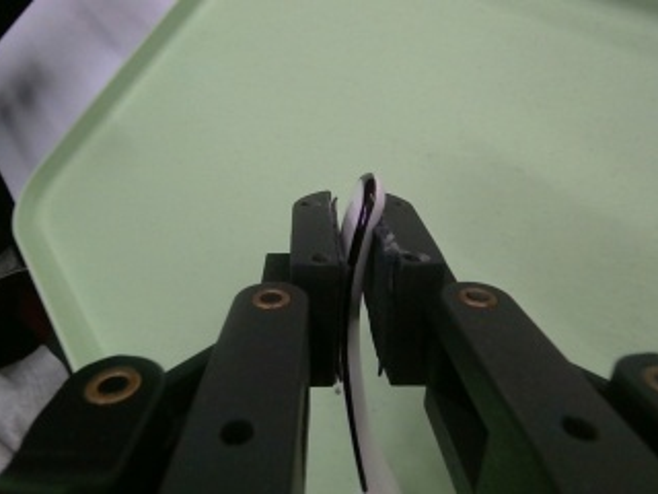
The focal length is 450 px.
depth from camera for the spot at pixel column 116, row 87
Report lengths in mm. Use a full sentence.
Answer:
In this image, the depth of the spot at pixel column 116, row 87 is roughly 281 mm.
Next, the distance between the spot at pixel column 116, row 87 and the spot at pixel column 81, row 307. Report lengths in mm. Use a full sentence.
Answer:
Measured point to point, the spot at pixel column 116, row 87 and the spot at pixel column 81, row 307 are 141 mm apart.
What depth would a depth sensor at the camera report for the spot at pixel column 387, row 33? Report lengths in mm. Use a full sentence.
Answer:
The camera's distance to the spot at pixel column 387, row 33 comes out to 208 mm.
